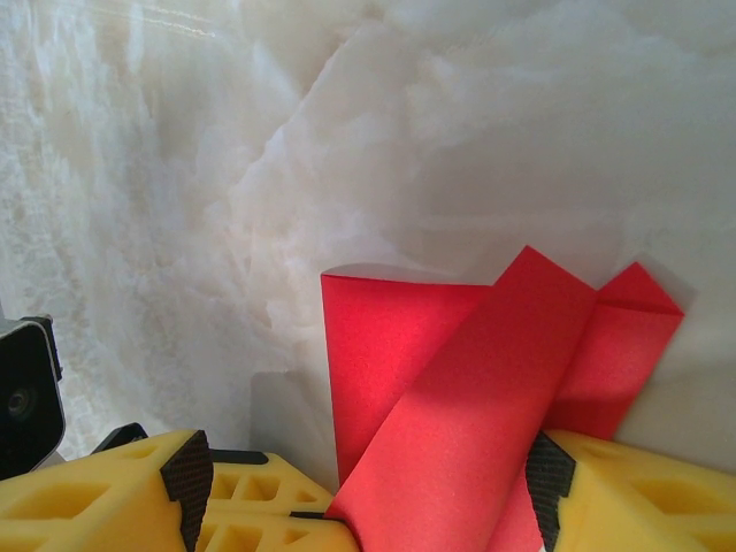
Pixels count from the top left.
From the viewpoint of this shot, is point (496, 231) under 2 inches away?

Nope

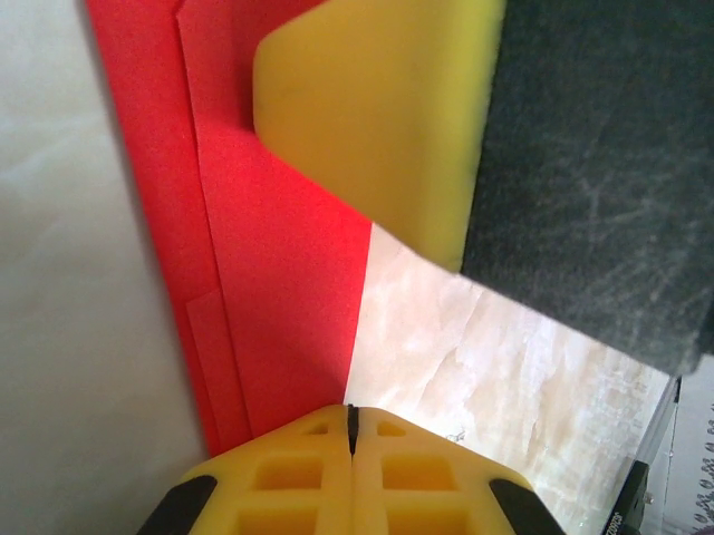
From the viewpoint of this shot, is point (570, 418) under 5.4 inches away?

Nope

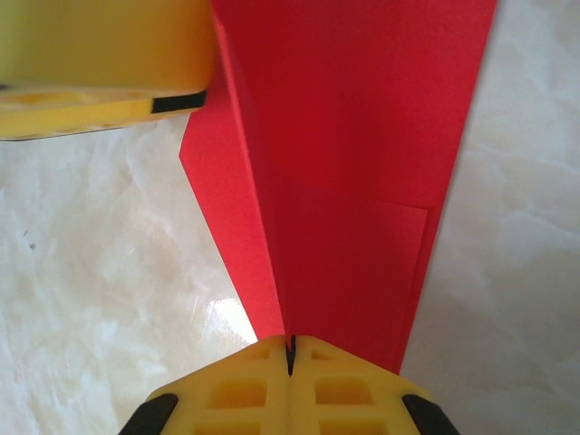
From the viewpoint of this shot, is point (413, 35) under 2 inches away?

Nope

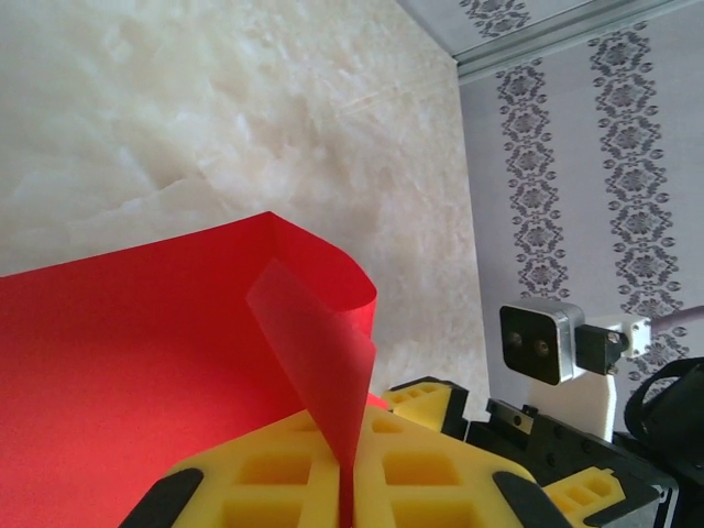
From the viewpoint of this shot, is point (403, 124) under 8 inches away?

Nope

